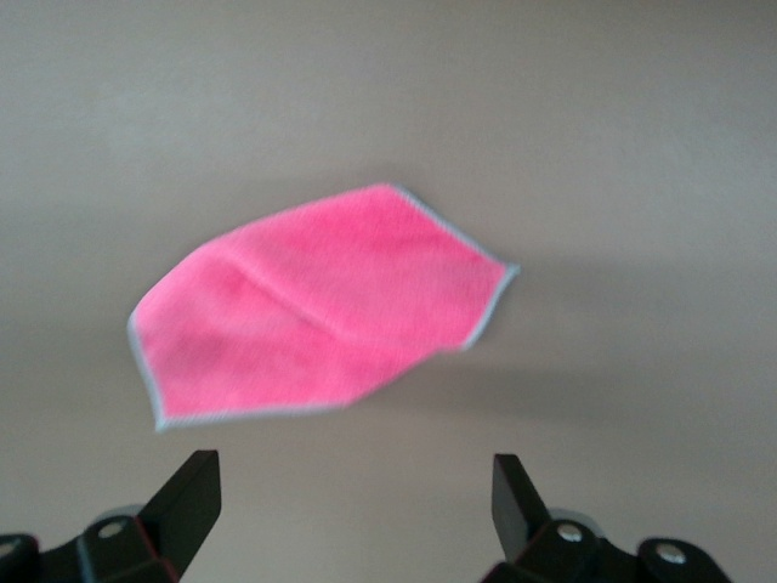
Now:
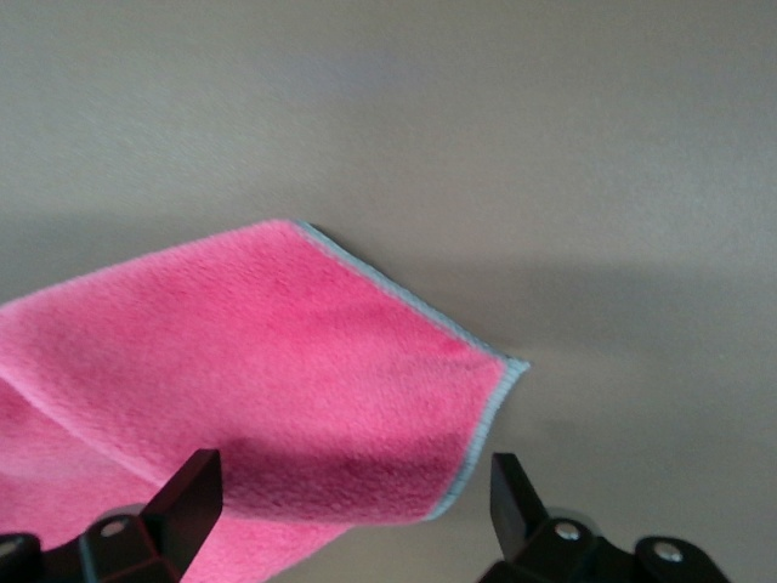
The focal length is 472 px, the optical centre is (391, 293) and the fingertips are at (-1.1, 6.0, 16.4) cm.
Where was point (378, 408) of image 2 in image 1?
[437, 288]
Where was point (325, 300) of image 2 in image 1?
[407, 229]
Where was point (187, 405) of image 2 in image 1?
[336, 284]
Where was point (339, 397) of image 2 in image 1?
[416, 282]
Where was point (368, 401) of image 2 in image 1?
[432, 284]
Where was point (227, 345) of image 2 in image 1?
[353, 253]
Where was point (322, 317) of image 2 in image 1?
[405, 239]
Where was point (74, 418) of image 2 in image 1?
[283, 288]
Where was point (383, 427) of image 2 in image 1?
[440, 298]
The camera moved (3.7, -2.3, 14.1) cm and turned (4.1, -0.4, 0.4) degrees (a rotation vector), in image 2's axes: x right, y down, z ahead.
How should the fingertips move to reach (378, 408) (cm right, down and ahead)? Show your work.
In image 1: (437, 288)
Lens distortion: small
Without the rotation = (437, 288) rotated by (-4.1, 0.4, -0.4) degrees = (440, 321)
Parallax in y = 321 - 408 = -87 px
Pixels from centre = 321 - 293 = 28 px
Depth = (focal length * move down - pixels from centre * move ahead) / parallax = (472 * (-2.3) - 28 * 14.1) / (-87) = (-1085.6 - 394.8) / (-87) = -1480.4 / (-87) = 17.0 cm
Right of the camera = (x - centre x) * depth / focal length = (378 - 391) * 17.0 / 472 = -0.5 cm
Down from the camera = (y - centre y) * depth / focal length = (408 - 293) * 17.0 / 472 = 4.1 cm
Offset = (right, down, depth) - fingertips = (-0.5, 4.1, 17.0) - (-1.1, 6.0, 16.4) = (0.6, -1.9, 0.6) cm
Is that point where the fingertips would close? maybe
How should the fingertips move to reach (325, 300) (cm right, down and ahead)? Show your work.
In image 1: (407, 229)
Lens distortion: small
Without the rotation = (407, 229) rotated by (-4.1, 0.4, -0.4) degrees = (410, 263)
Parallax in x = 410 - 325 = 85 px
Pixels from centre = 410 - 391 = 19 px
Depth = (focal length * move right - pixels from centre * move ahead) / parallax = (472 * 3.7 - 19 * 14.1) / 85 = (1746.4 - 267.9) / 85 = 1478.5 / 85 = 17.4 cm
Right of the camera = (x - centre x) * depth / focal length = (325 - 391) * 17.4 / 472 = -2.4 cm
Down from the camera = (y - centre y) * depth / focal length = (300 - 293) * 17.4 / 472 = 0.3 cm
Offset = (right, down, depth) - fingertips = (-2.4, 0.3, 17.4) - (-1.1, 6.0, 16.4) = (-1.3, -5.7, 1.0) cm
Is that point where the fingertips would close? no
